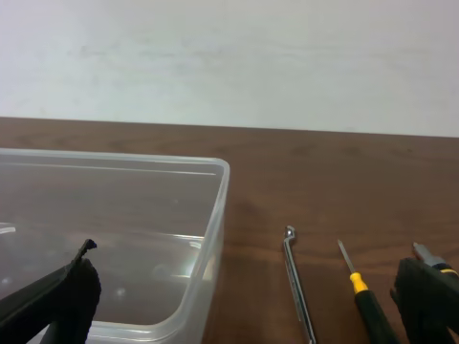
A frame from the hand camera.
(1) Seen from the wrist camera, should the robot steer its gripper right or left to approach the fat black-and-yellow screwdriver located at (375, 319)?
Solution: right
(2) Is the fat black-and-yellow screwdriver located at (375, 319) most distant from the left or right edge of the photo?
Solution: left
